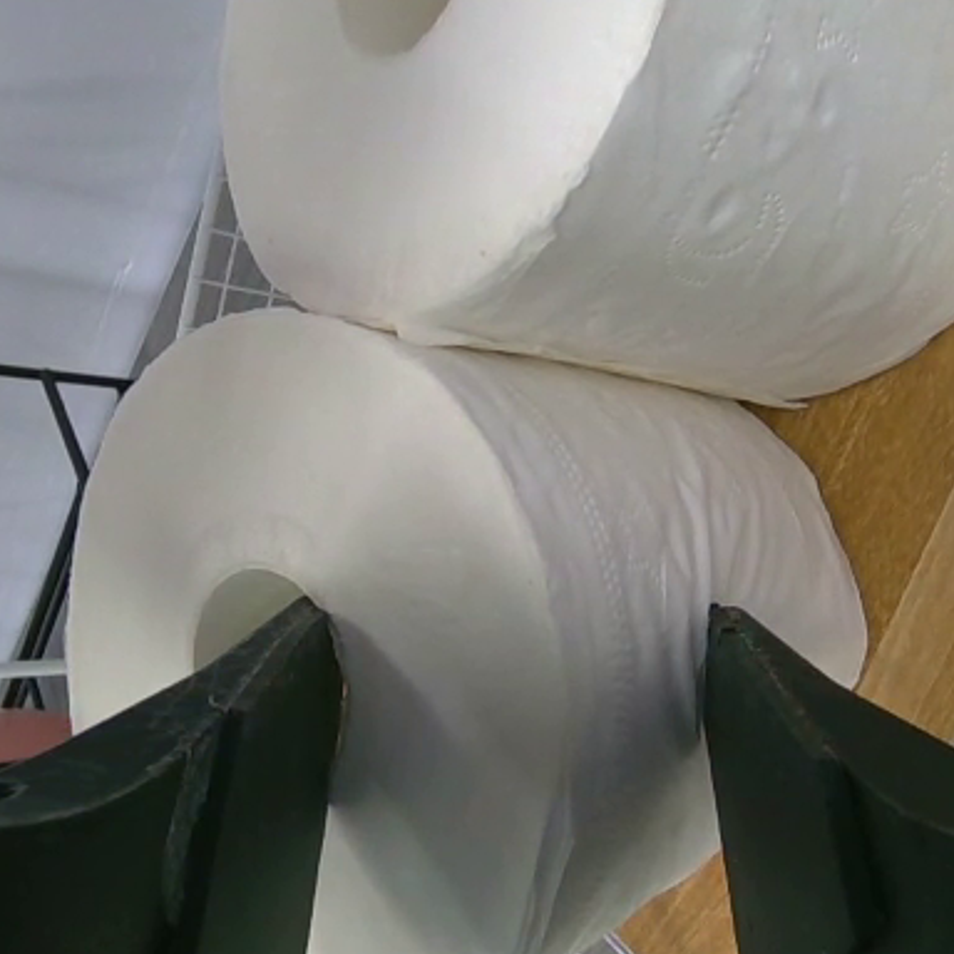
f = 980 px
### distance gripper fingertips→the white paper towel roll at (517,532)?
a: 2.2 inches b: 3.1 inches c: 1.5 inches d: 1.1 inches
c

